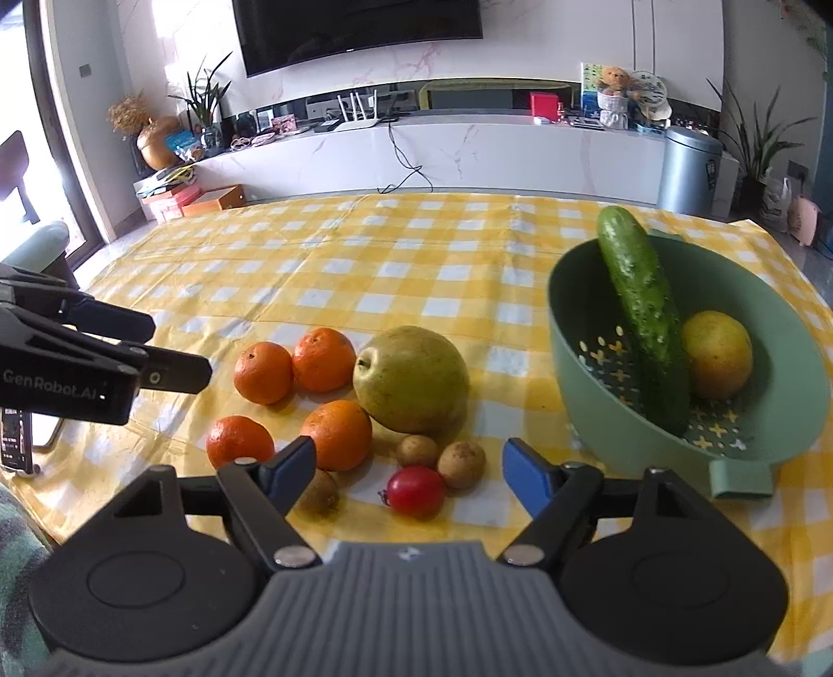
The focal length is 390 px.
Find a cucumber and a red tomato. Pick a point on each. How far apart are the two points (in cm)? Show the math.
Cucumber: pixel (641, 313), depth ≈ 20.4 cm
Red tomato: pixel (417, 491), depth ≈ 19.0 cm
Offset across the image ≈ 16.4 cm
Depth offset = 20.4 − 19.0 = 1.4 cm
Distance = √(offset across the image² + depth offset²) = √(16.4² + 1.4²) = 16.5 cm
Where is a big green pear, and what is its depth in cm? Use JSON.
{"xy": [412, 380], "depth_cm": 20.4}
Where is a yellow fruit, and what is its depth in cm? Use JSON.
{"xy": [719, 362], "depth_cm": 19.1}
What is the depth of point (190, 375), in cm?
15.5
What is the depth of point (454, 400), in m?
0.216
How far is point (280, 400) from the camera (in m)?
0.276
